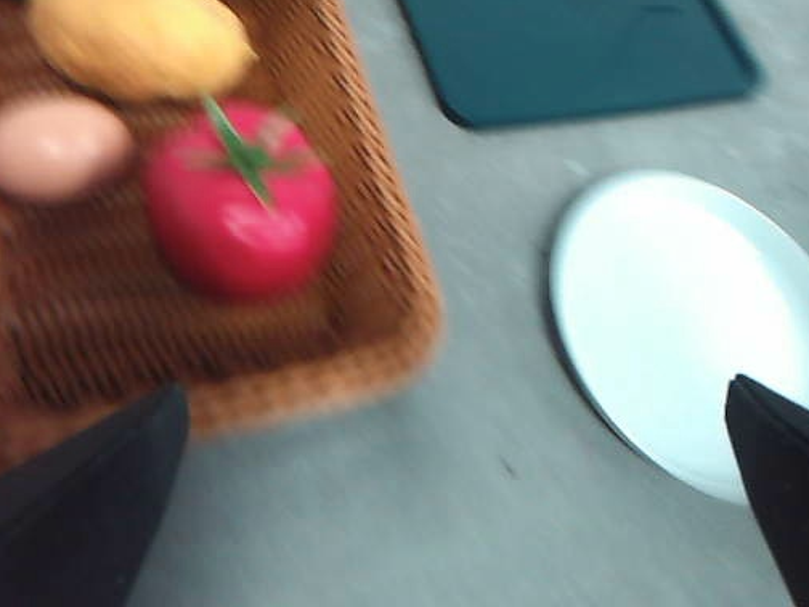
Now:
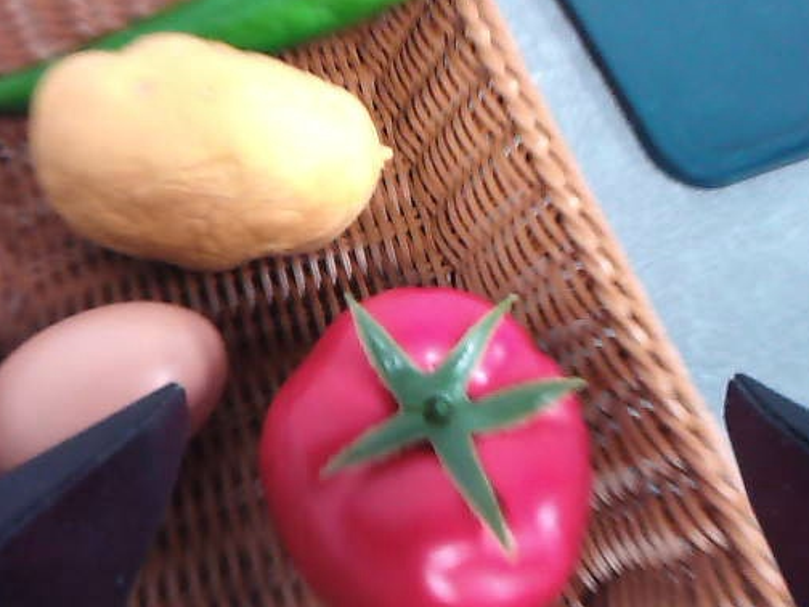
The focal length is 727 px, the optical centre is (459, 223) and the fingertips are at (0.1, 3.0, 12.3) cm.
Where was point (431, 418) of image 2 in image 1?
[245, 164]
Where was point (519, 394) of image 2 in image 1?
[293, 159]
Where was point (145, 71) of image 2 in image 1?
out of view
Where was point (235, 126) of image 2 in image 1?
[153, 5]
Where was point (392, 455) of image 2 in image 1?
[221, 176]
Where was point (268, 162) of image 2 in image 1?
[172, 32]
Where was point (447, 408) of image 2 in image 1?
[254, 161]
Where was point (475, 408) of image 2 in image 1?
[269, 163]
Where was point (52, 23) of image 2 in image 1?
out of view
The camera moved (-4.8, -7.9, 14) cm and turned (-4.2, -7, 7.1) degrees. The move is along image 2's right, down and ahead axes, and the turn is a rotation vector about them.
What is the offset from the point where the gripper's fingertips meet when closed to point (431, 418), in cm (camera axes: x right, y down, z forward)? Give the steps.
In image 1: (245, 164)
Lens distortion: small
Without the rotation = (245, 164) rotated by (4.2, 7, -7.1) degrees = (329, 133)
Parallax in y = 133 - 418 = -285 px
Pixels from centre = 133 - 223 = -90 px
Depth = (focal length * move down - pixels from centre * move ahead) / parallax = (727 * (-7.9) - (-90) * 14) / (-285) = (-5743.3 - (-1260)) / (-285) = -4483.3 / (-285) = 15.7 cm
Right of the camera = (x - centre x) * depth / focal length = (431 - 459) * 15.7 / 727 = -0.6 cm
Down from the camera = (y - centre y) * depth / focal length = (418 - 223) * 15.7 / 727 = 4.2 cm
From the fingertips = (right, down, depth) - fingertips = (-0.6, 4.2, 15.7) - (0.1, 3.0, 12.3) = (-0.7, 1.2, 3.4) cm
Would the fingertips close on that exact spot? no
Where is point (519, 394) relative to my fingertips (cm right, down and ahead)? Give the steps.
In image 1: (293, 159)
Lens distortion: small
Without the rotation = (293, 159) rotated by (4.2, 7, -7.1) degrees = (373, 122)
Parallax in y = 122 - 394 = -272 px
Pixels from centre = 122 - 223 = -101 px
Depth = (focal length * move down - pixels from centre * move ahead) / parallax = (727 * (-7.9) - (-101) * 14) / (-272) = (-5743.3 - (-1414)) / (-272) = -4329.3 / (-272) = 15.9 cm
Right of the camera = (x - centre x) * depth / focal length = (519 - 459) * 15.9 / 727 = 1.3 cm
Down from the camera = (y - centre y) * depth / focal length = (394 - 223) * 15.9 / 727 = 3.7 cm
From the fingertips = (right, down, depth) - fingertips = (1.3, 3.7, 15.9) - (0.1, 3.0, 12.3) = (1.2, 0.7, 3.6) cm
Would the fingertips close on that exact spot? no
